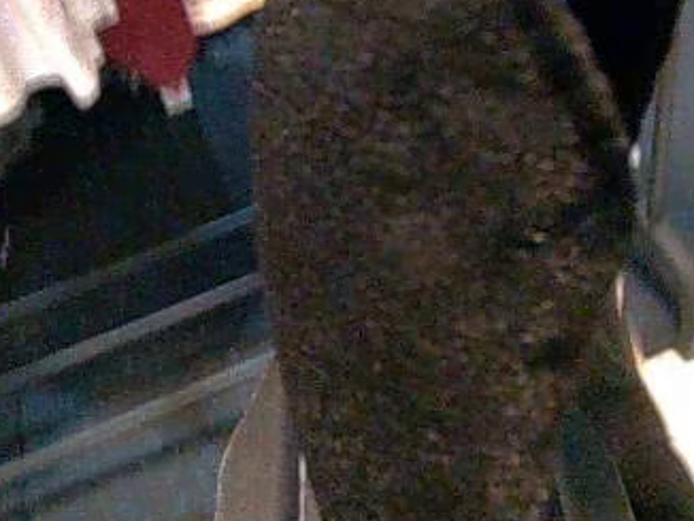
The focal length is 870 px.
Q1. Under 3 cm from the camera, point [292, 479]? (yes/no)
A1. No

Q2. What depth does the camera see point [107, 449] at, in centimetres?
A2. 94.2 cm

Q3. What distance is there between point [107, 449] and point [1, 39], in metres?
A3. 0.477 m

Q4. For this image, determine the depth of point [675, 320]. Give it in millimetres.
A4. 956 mm

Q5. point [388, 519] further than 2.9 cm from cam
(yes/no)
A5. Yes

